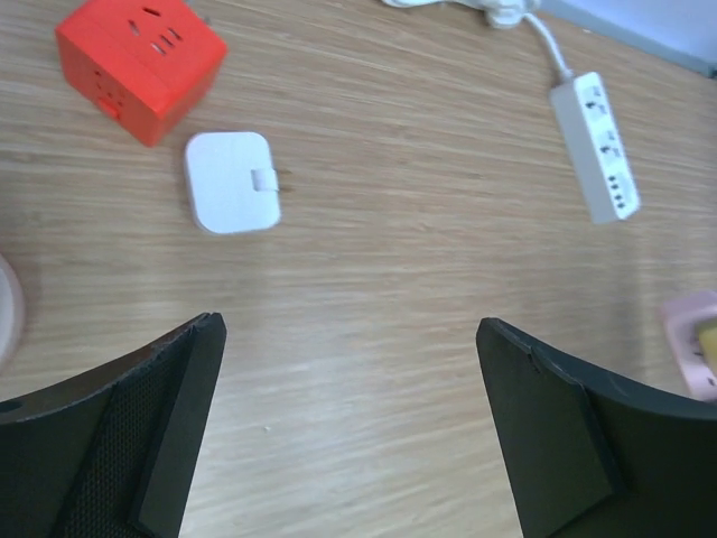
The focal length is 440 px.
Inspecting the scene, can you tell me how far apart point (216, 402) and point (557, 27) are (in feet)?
1.69

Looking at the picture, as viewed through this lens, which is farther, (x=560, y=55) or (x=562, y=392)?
(x=560, y=55)

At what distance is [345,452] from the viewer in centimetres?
32.7

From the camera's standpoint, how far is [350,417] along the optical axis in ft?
1.08

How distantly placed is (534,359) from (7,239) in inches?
10.67

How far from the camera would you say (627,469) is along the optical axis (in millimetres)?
69

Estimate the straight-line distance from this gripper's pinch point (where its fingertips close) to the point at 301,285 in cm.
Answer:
17.3

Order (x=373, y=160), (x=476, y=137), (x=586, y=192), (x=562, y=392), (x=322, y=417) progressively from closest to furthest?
(x=562, y=392) < (x=322, y=417) < (x=373, y=160) < (x=476, y=137) < (x=586, y=192)

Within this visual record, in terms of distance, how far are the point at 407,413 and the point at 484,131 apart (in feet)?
0.88

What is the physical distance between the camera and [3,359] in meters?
0.22

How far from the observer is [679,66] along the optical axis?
0.62m

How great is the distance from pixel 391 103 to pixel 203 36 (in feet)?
0.57

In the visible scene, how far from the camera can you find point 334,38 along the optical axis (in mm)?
344

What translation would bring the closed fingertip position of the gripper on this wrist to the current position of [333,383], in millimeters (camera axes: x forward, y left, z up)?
(176, 16, -65)

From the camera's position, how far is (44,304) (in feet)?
0.80

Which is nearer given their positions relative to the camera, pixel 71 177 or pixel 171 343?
pixel 171 343

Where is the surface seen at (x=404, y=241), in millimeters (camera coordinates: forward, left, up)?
(365, -38, 25)

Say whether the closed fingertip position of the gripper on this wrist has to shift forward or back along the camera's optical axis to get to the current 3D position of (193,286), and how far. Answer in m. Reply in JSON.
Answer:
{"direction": "forward", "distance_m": 0.133}

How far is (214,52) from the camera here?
0.24m

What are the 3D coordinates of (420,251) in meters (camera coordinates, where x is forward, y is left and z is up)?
(0.372, -0.052, 0.017)

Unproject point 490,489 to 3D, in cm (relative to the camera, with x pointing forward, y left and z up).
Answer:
(39.4, -11.8, -19.7)

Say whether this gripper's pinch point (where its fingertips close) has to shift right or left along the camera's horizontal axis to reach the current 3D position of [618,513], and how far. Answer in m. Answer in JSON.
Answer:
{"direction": "right", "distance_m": 0.047}

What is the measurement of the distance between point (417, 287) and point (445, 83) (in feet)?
0.62

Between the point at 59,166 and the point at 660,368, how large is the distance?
0.65m

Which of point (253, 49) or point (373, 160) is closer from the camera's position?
point (253, 49)

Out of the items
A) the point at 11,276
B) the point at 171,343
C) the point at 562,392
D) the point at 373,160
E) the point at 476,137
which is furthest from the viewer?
the point at 476,137

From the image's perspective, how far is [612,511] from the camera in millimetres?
75
